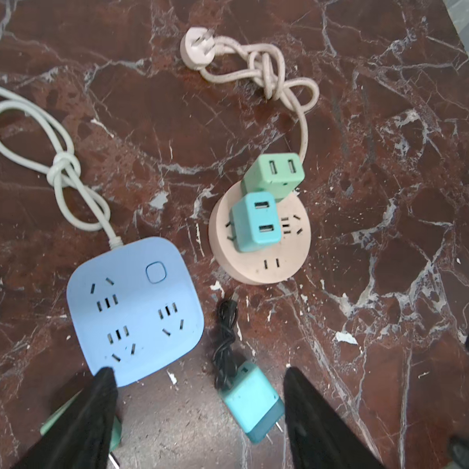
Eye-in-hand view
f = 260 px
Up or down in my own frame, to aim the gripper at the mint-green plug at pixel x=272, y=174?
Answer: The gripper should go up.
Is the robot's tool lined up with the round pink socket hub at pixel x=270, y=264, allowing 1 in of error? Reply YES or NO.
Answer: NO
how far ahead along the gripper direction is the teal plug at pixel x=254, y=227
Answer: 12.5 cm or so.
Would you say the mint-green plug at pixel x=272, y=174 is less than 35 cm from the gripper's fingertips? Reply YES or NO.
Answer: YES
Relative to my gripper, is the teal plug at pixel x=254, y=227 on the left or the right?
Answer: I'm going with right.
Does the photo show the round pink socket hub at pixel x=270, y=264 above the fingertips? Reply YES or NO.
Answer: YES.
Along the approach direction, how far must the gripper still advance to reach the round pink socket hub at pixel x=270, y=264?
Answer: 15.1 cm forward.
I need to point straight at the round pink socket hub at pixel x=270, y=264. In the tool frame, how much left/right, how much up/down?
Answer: You'd move 6.9 cm right and 5.0 cm down.
